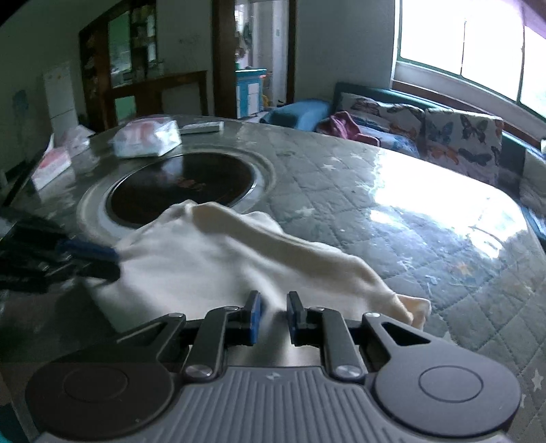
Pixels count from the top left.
1. Could you estimate how far the point at <281, 40> is from the camera, in metres? Format: JSON
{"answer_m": 3.49}
2. So how far away from us is the doorway at pixel <256, 61> in this picture, in metres? Format: JSON
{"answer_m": 3.57}
3. Which one is farther, camera-wise: the point at <391, 135> or the desk at pixel <358, 190>? Format: JSON
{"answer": "point at <391, 135>"}
